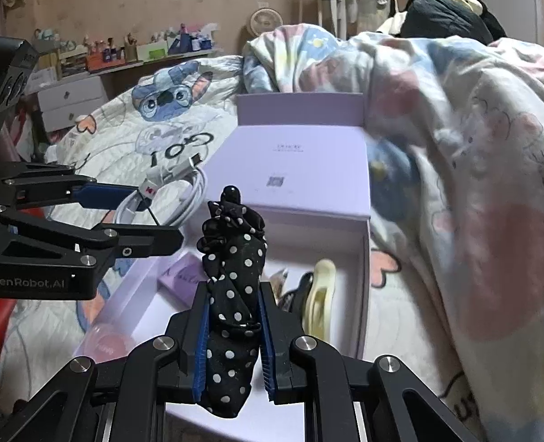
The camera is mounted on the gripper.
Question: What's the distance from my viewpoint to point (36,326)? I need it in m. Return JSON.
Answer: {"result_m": 0.228}

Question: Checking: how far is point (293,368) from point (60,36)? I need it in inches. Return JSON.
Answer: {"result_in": 84.4}

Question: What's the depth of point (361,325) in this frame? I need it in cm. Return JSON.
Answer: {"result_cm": 20.7}

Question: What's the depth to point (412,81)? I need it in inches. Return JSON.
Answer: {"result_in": 12.2}

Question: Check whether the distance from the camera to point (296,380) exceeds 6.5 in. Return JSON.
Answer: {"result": false}

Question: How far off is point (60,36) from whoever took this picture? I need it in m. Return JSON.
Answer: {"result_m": 1.115}

